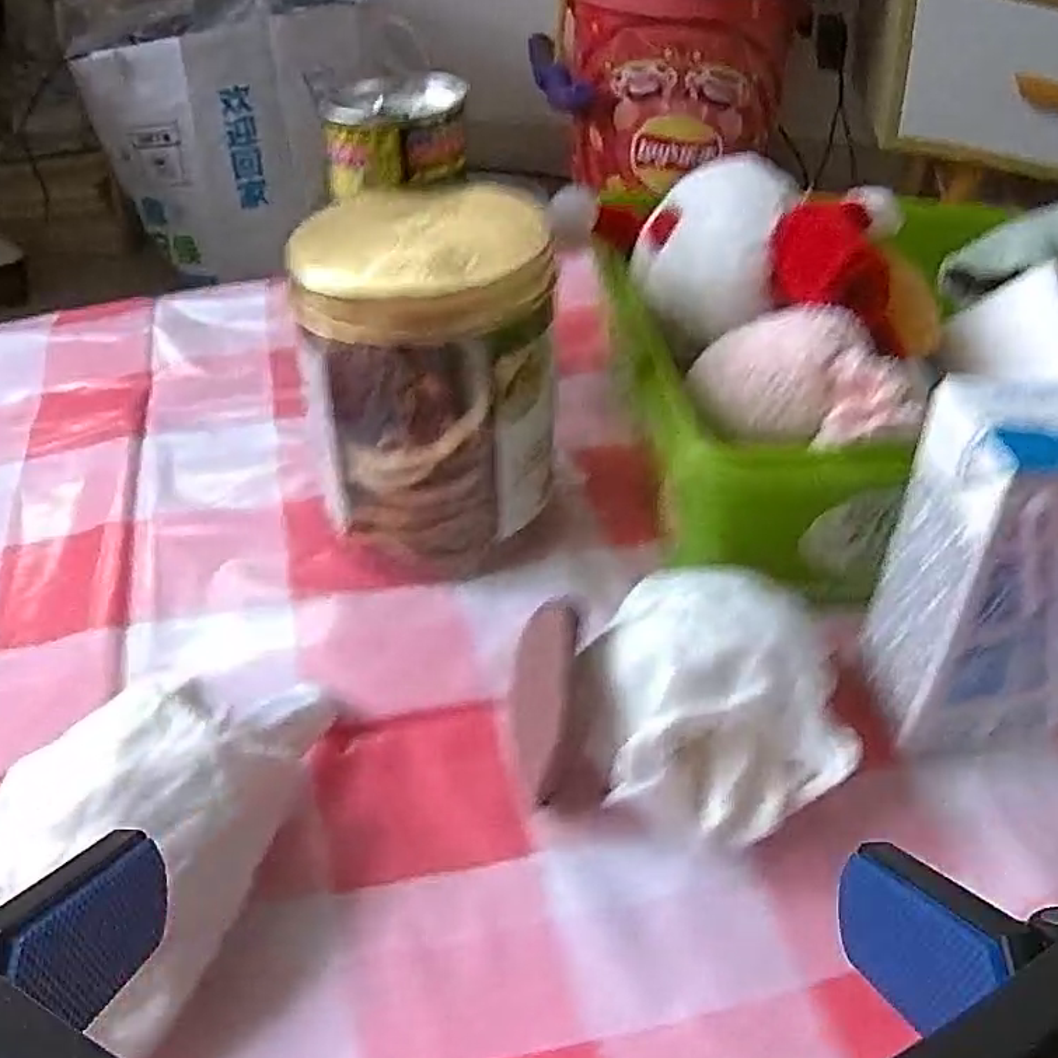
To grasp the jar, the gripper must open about 76 mm.
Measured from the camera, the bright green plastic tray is 304 mm away.
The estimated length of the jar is 127 mm.
